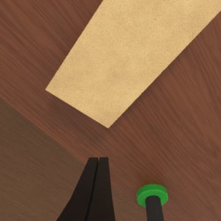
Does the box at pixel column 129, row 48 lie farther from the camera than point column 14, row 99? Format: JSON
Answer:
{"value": false}
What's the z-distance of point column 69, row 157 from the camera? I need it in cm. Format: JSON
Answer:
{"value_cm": 177.6}
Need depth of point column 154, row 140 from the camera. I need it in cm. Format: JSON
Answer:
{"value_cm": 42.8}
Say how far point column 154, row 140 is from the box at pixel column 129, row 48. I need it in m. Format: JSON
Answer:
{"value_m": 0.243}
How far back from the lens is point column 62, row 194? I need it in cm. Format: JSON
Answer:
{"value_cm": 209.0}
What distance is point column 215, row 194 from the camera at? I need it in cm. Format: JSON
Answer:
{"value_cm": 52.7}
